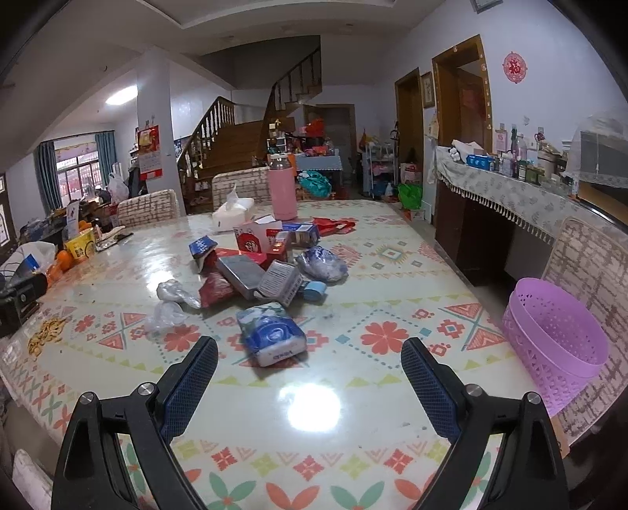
**Question:** Along the viewing direction, how far away is the spot at (236, 83), in m? Roughly is fine. Just the number.
**Answer:** 4.1

**Question:** Please tell me the depth of the spot at (345, 133) as seen from the camera. (Unit: m) Roughly is fine. Just the number.
**Answer:** 4.4

**Question:** For the spot at (191, 162) and the spot at (136, 368), whose distance to the camera is larger?
**Answer:** spot at (191, 162)

**Question:** Can you tell how far the spot at (494, 175) is from the camera, in m? Roughly is fine. Just the number.
**Answer:** 0.9

